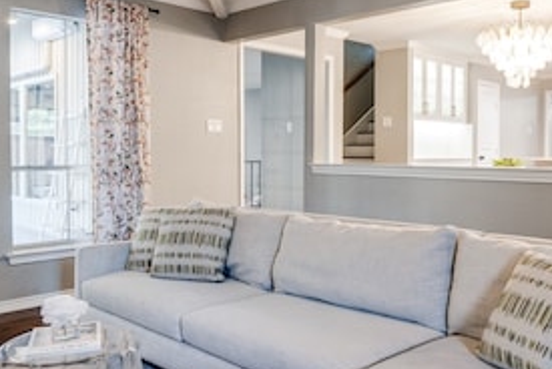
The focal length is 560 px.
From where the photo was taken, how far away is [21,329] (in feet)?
13.3

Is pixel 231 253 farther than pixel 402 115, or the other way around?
pixel 402 115

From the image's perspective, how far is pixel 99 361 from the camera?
2113mm

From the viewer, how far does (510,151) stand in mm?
9048

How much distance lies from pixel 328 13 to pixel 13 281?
327 cm

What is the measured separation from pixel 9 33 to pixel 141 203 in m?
1.67

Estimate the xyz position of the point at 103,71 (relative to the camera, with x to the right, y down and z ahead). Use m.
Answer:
(-1.39, -0.95, 4.78)

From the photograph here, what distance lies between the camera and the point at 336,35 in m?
5.48

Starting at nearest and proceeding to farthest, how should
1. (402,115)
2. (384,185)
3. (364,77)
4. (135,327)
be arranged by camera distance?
1. (135,327)
2. (384,185)
3. (402,115)
4. (364,77)

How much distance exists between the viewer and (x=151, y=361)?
291 cm

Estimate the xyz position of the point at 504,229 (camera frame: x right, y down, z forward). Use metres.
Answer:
(1.52, 0.29, 3.61)

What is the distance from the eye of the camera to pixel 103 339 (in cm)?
223

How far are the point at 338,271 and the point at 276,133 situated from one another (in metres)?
5.69

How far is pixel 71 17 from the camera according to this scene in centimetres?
480

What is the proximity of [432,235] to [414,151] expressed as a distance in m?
4.88

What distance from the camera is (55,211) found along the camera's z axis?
16.2 feet

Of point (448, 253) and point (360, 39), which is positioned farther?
point (360, 39)

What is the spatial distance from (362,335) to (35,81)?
12.2ft

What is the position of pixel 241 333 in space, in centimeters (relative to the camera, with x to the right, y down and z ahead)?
(-12, 60, 237)

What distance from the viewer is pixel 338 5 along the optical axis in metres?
4.63

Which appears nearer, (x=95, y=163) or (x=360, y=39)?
(x=95, y=163)

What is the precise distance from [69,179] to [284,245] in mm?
2667

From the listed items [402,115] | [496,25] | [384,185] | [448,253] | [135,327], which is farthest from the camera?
[402,115]
